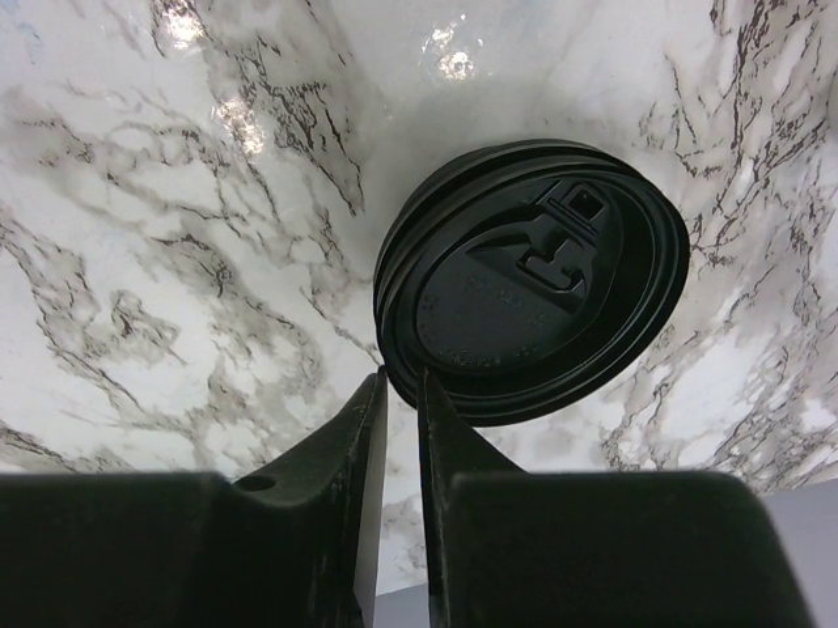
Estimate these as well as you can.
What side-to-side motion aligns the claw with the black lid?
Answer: 40 mm to the right
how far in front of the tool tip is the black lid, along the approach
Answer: roughly 31 mm
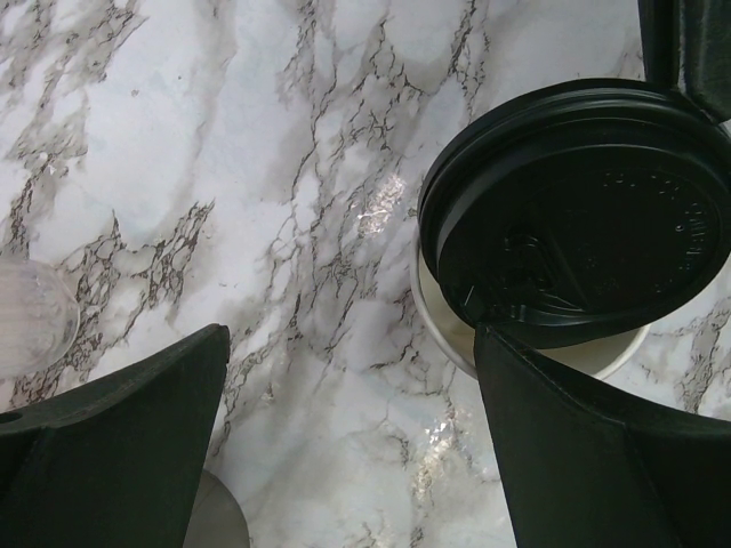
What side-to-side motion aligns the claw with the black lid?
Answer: 60 mm to the right
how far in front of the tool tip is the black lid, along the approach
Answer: roughly 6 mm
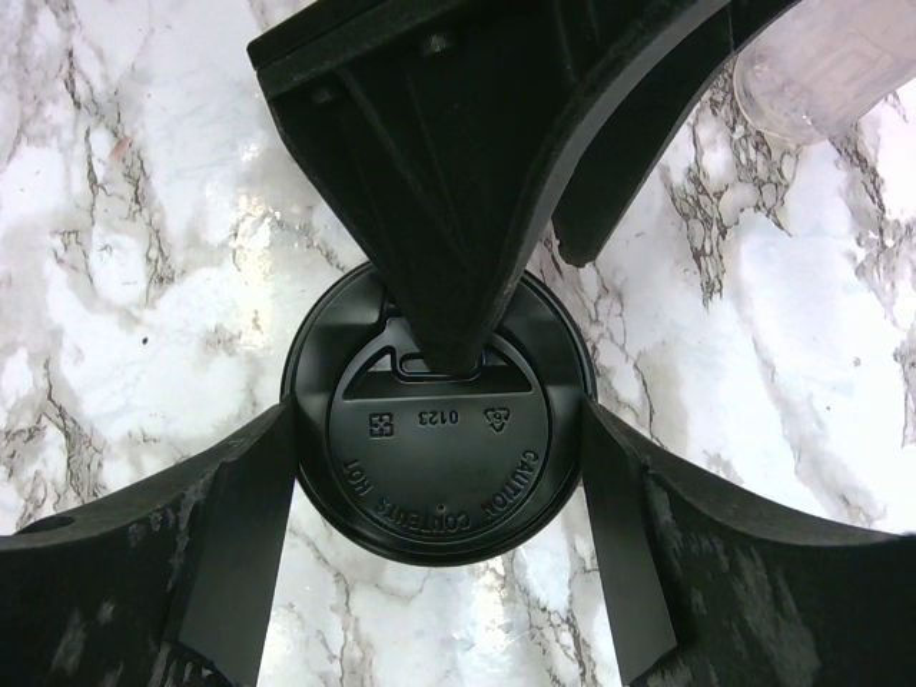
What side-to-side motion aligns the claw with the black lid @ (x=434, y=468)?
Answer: 1 mm to the left
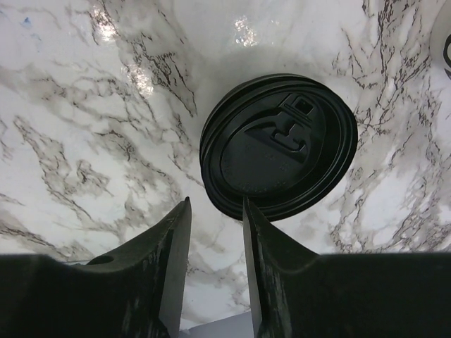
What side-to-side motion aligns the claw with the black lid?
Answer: 36 mm to the right
